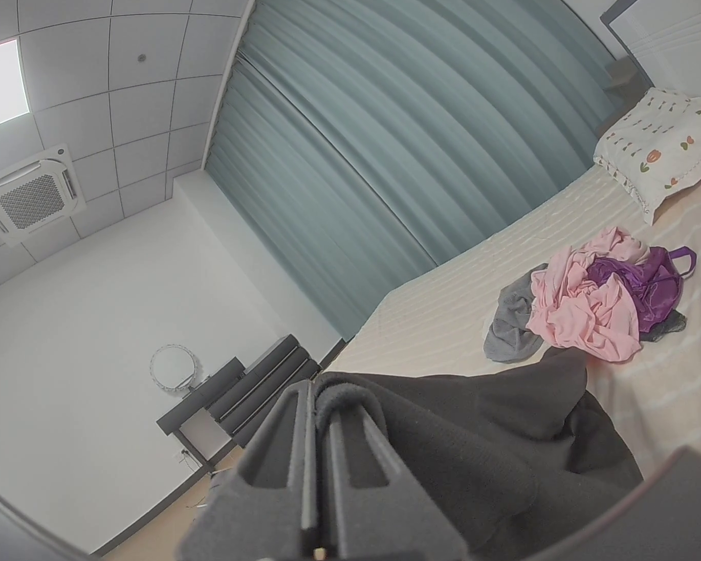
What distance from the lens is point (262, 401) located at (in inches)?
97.58

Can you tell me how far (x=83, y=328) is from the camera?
192.8cm

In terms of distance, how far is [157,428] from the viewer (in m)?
2.075

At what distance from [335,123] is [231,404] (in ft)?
8.702

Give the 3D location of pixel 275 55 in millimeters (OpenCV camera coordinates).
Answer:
(-552, -1801, 1619)

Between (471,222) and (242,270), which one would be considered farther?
(242,270)

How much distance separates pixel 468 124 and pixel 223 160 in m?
2.599

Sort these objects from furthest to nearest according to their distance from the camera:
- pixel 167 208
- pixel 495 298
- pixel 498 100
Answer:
1. pixel 167 208
2. pixel 498 100
3. pixel 495 298

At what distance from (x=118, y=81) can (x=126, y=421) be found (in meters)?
3.076

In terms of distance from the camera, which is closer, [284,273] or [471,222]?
[471,222]

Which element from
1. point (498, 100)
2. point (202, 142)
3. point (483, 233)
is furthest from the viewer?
point (202, 142)

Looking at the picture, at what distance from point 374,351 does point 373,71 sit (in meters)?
1.675

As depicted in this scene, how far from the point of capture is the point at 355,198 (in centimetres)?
206.0

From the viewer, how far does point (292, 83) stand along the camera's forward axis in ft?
5.622

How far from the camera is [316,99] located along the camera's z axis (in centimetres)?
171.4

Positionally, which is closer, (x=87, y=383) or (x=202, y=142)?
(x=87, y=383)

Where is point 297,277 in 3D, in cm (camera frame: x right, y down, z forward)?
(-61.4, -3.4, 305.8)

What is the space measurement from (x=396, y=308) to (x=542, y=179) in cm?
114.2

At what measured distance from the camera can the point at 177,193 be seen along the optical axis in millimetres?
2780

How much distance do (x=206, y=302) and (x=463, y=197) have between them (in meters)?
2.781

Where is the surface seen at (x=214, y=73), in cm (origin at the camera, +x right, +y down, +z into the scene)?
(-122.2, -191.5, 180.9)

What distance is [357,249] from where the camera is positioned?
233.7cm

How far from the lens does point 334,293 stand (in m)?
2.857
